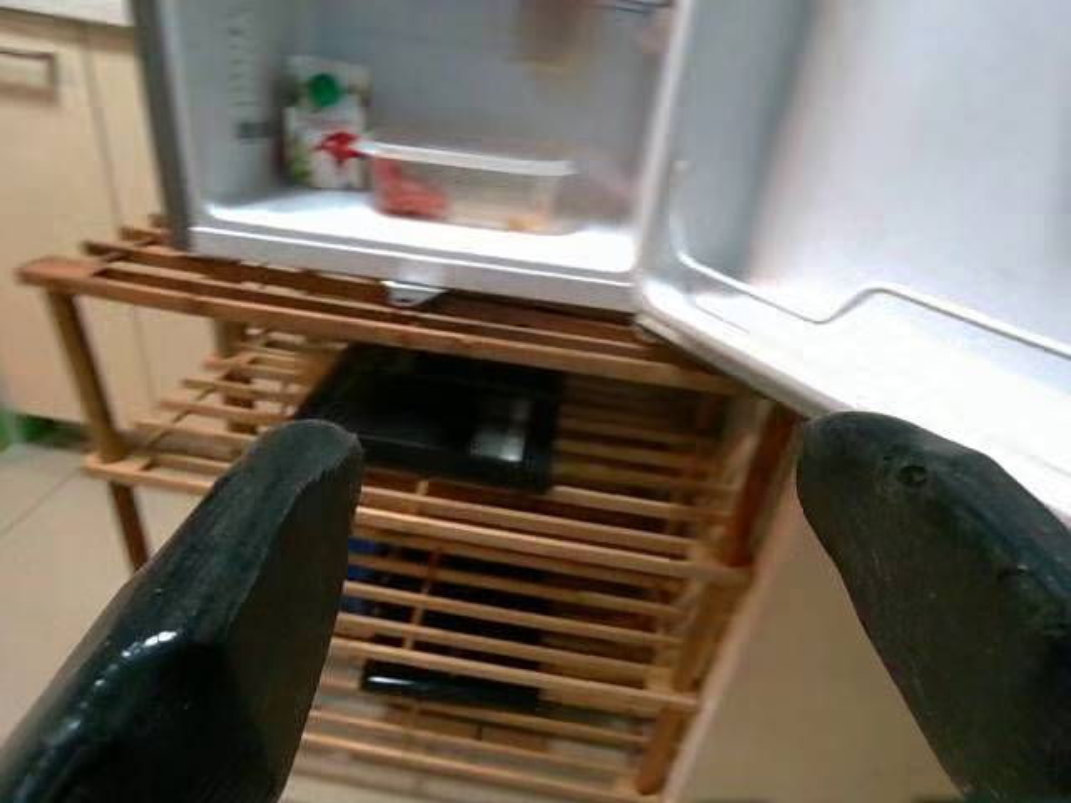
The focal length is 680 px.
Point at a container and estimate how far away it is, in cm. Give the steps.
Position in the image: (462, 183)
Edge pixels: (374, 173), (559, 192)
Size in pixels = √((559 − 374)² + (192 − 173)²) = 186 px
True size ≈ 15.6 cm
Depth = focal length × true size / size in pixels = 680 × 15.6 / 186 = 57.0 cm
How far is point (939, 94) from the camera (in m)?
0.293
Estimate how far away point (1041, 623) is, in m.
0.061
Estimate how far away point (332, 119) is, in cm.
60.5
